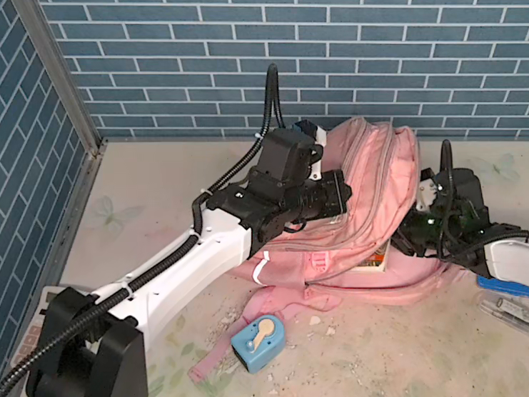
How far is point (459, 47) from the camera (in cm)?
107.0
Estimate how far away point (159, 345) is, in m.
0.909
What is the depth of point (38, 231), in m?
1.048
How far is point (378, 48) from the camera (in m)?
1.081
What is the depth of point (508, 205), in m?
1.122
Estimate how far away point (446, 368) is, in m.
0.898
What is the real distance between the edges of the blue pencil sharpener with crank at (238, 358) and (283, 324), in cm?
8.8
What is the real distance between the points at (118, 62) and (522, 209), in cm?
91.2
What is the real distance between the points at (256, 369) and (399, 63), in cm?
67.0
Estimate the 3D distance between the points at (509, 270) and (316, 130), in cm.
33.7
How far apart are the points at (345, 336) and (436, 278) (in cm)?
19.2
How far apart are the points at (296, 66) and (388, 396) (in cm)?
67.3
